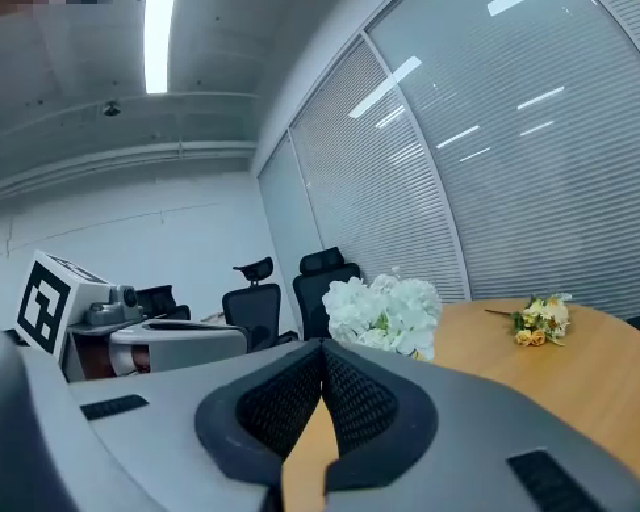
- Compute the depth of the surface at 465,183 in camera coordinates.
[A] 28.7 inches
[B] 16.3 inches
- A
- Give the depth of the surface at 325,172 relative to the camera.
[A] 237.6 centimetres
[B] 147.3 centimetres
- B
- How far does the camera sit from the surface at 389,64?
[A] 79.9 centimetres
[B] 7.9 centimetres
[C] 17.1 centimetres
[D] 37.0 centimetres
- A
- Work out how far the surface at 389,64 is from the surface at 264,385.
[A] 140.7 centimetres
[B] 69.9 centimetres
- A
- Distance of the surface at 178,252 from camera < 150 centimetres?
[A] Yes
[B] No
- B
